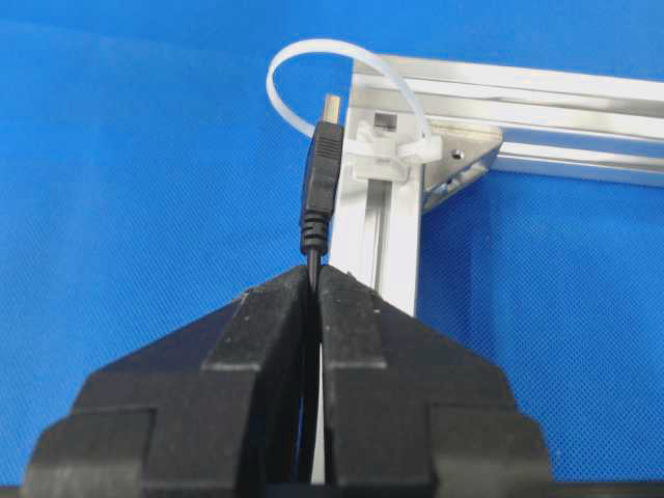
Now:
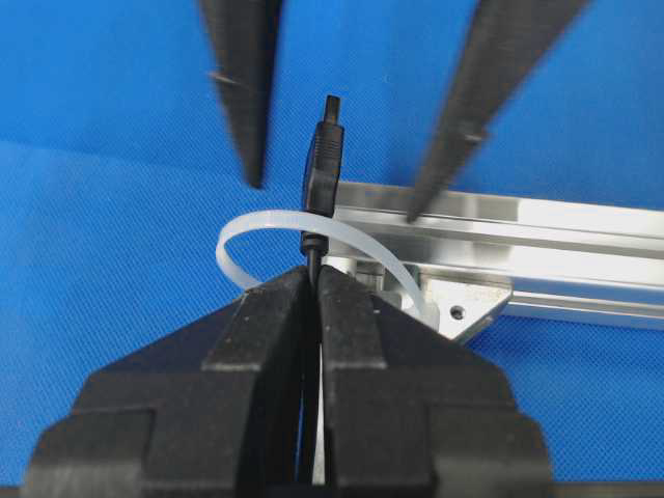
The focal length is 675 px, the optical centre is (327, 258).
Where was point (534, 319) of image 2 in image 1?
[521, 174]
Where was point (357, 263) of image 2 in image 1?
[375, 116]
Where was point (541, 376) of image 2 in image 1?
[525, 218]
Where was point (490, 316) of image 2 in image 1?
[484, 162]
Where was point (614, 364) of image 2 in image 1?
[587, 210]
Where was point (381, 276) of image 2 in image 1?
[395, 129]
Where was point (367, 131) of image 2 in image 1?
[380, 25]
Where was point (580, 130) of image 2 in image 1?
[566, 26]
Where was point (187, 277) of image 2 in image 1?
[224, 140]
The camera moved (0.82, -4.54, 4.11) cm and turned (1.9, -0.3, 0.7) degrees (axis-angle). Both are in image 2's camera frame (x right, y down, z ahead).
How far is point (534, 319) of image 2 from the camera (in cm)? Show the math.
In image 1: (521, 174)
Lens distortion: small
Without the rotation = (521, 174) rotated by (-1.9, 0.3, -0.7) degrees = (523, 194)
Shift in y = 194 - 319 = -125 px
Pixels from centre = 194 - 258 = -64 px
Depth = (focal length * move down - pixels from centre * move ahead) / shift = (675 * (-4.54) - (-64) * 4.11) / (-125) = (-3064.5 - (-263.04)) / (-125) = -2801.46 / (-125) = 22.4 cm
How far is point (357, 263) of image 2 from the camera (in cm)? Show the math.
In image 1: (375, 116)
Lens distortion: small
Without the rotation = (375, 116) rotated by (-1.9, 0.3, -0.7) degrees = (377, 139)
Shift in y = 139 - 263 = -124 px
Pixels from centre = 139 - 258 = -119 px
Depth = (focal length * move down - pixels from centre * move ahead) / shift = (675 * (-4.54) - (-119) * 4.11) / (-124) = (-3064.5 - (-489.09)) / (-124) = -2575.41 / (-124) = 20.8 cm
